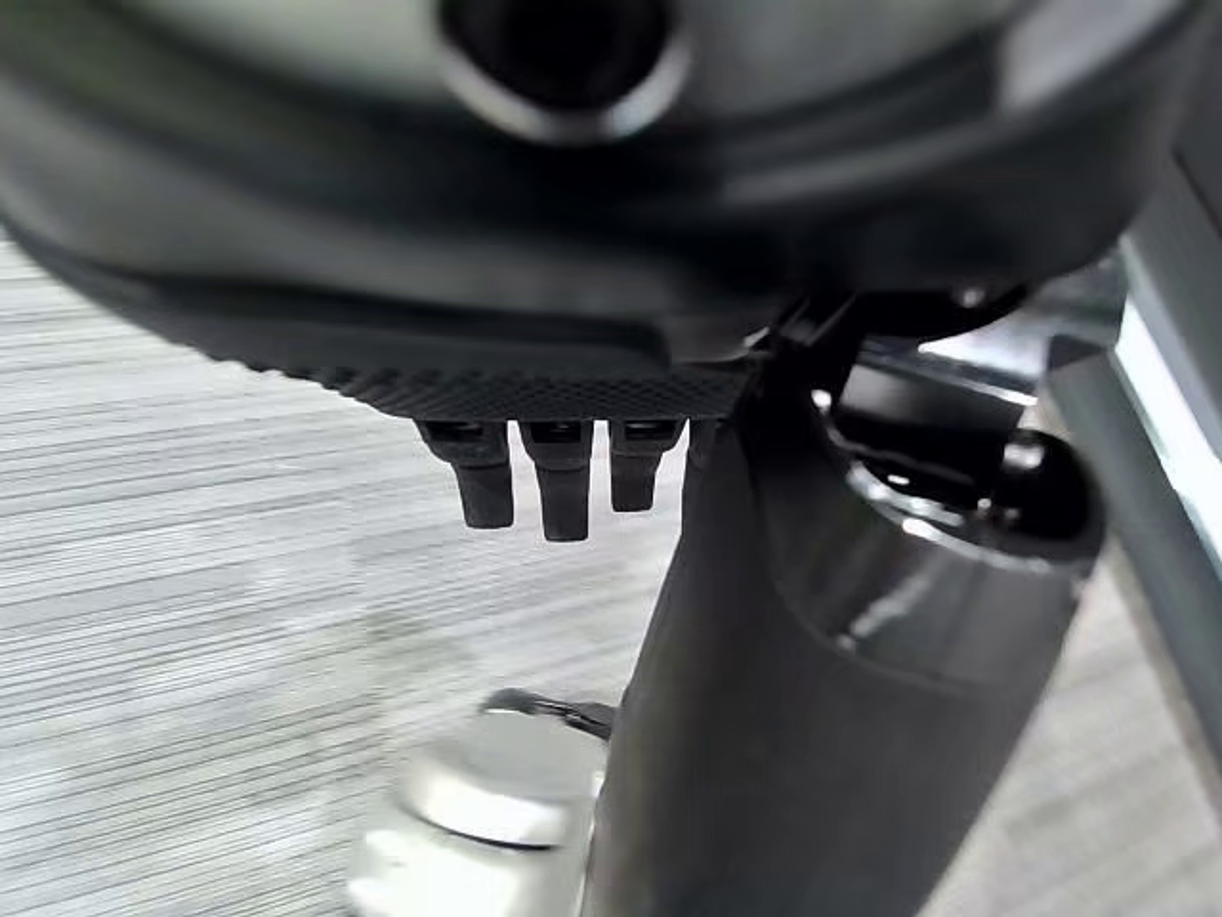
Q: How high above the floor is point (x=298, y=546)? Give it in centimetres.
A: 0.0 cm
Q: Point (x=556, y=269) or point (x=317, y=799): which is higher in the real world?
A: Point (x=556, y=269)
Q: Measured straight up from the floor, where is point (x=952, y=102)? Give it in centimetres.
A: 61.2 cm
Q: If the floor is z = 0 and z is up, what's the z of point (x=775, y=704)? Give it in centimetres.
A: 57.5 cm
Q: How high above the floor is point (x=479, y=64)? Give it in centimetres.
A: 60.2 cm
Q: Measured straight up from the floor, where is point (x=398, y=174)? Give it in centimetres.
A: 59.3 cm
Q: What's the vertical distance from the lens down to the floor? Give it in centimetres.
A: 64.0 cm
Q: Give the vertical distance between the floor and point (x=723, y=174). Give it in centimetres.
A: 60.1 cm
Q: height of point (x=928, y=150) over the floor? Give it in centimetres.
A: 60.9 cm
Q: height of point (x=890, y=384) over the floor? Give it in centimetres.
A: 59.3 cm
